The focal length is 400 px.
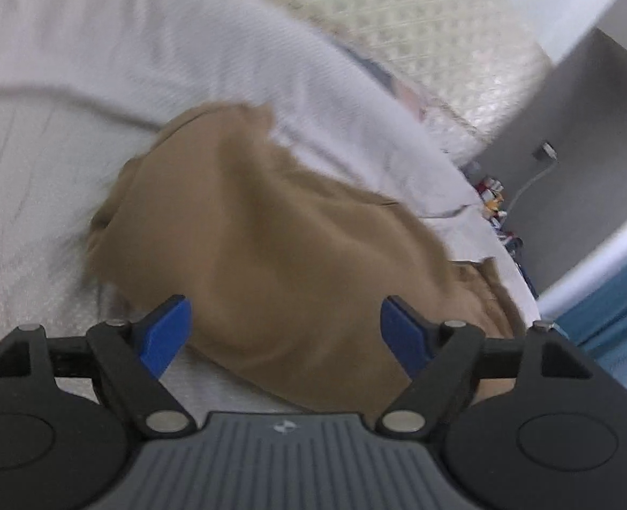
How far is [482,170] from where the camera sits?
1447mm

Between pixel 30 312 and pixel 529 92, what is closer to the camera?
pixel 30 312

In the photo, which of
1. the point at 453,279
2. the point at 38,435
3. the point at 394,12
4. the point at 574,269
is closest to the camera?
the point at 38,435

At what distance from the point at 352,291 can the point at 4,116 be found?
35.0cm

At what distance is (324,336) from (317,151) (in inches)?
14.74

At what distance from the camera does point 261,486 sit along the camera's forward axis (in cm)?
5.2

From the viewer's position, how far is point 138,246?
23.6 centimetres

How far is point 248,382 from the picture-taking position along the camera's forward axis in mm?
287

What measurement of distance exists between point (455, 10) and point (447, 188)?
49.4 centimetres

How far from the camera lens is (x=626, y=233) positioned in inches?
52.64

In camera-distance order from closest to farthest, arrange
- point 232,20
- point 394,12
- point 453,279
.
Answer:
point 453,279 < point 232,20 < point 394,12

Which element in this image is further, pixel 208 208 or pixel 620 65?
pixel 620 65

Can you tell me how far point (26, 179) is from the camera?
0.893 feet

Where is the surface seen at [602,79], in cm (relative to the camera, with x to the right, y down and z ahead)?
(119.4, -67.7, 122.2)

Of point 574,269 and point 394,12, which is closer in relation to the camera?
point 394,12

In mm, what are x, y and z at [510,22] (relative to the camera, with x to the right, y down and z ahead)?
(590, -660, 943)

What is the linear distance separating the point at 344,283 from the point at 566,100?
4.997ft

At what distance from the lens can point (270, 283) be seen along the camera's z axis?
26.7cm

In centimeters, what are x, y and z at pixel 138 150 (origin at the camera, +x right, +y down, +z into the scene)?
(-18.0, -10.6, 38.2)

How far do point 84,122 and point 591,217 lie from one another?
1.729m

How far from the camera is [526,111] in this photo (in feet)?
4.148

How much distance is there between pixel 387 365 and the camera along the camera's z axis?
10.77 inches

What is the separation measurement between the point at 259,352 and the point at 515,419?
0.213 meters
